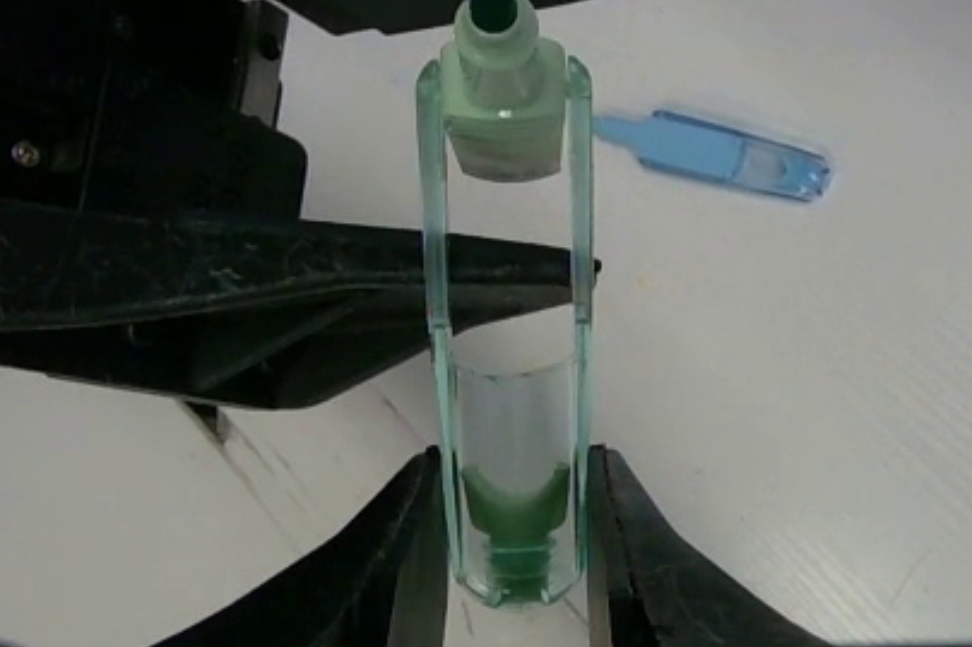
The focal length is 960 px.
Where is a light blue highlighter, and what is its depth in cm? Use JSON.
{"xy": [684, 145], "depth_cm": 41.9}
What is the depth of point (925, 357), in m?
0.39
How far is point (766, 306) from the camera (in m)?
0.42
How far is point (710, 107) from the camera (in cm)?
42.3
